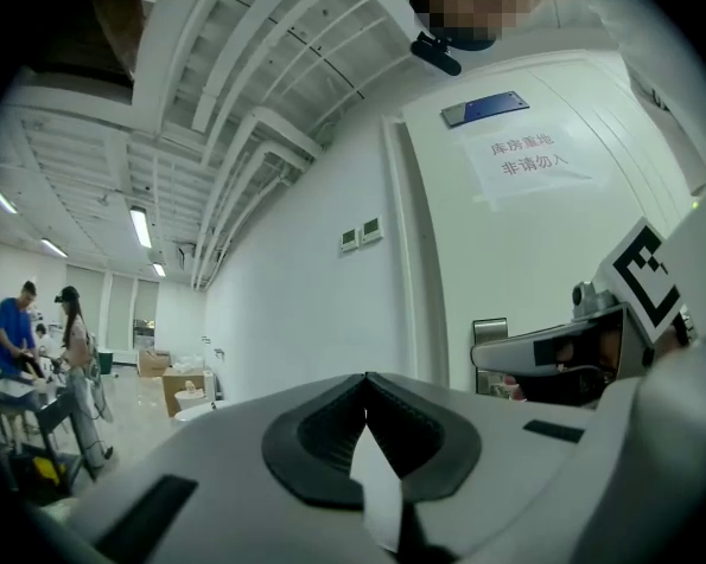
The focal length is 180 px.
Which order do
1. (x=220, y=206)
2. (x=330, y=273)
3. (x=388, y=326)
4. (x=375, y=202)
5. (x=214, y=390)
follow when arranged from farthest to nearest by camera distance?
1. (x=214, y=390)
2. (x=220, y=206)
3. (x=330, y=273)
4. (x=375, y=202)
5. (x=388, y=326)

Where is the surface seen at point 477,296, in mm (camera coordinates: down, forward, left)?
(31, 337, -269)

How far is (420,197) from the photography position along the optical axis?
1.687 ft

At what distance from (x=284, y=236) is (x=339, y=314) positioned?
0.776m

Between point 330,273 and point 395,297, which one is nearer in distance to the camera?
point 395,297

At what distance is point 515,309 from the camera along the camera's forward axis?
0.924ft

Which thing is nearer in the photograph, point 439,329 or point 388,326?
point 439,329

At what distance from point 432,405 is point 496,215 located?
17.85 inches

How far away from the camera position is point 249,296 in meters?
1.468

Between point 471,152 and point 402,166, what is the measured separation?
25.1 centimetres

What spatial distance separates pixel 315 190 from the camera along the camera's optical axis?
1001 mm

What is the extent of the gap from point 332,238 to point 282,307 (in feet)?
1.708

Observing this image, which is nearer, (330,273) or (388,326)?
(388,326)

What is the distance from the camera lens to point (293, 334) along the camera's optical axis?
0.890 metres

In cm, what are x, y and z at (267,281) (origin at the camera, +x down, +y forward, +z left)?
(-0.6, 123.2, 61.6)

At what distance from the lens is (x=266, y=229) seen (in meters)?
1.461

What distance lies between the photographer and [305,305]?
85.5 centimetres

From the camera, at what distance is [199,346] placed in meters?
3.513

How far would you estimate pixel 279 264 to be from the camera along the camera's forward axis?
113.8 cm

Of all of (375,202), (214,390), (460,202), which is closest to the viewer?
(460,202)

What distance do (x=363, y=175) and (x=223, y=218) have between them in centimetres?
165.5

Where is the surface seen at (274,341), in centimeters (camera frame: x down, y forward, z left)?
(36.9, 103.3, 48.7)

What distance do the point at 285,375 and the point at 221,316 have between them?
85.60 inches
